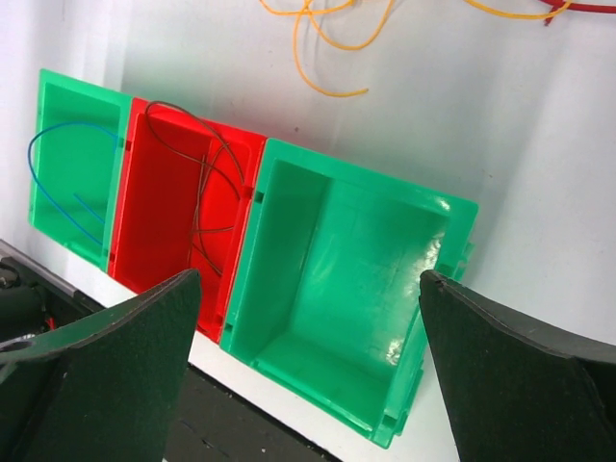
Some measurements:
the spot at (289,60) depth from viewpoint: 0.29 metres
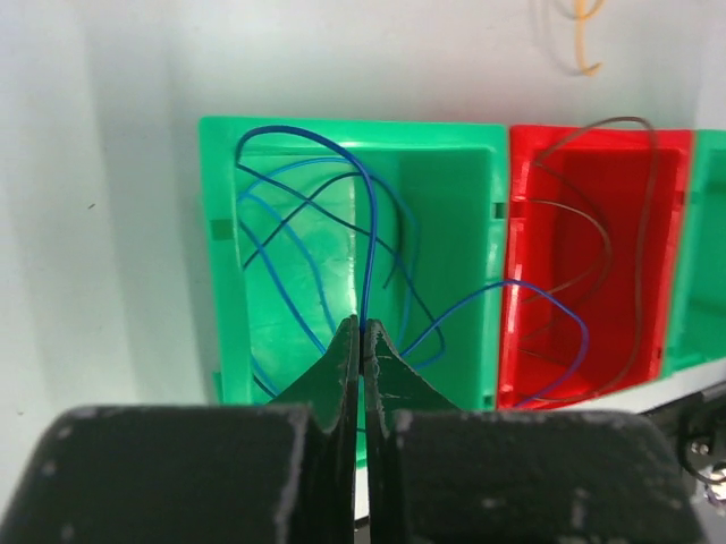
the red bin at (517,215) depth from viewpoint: 0.19 metres
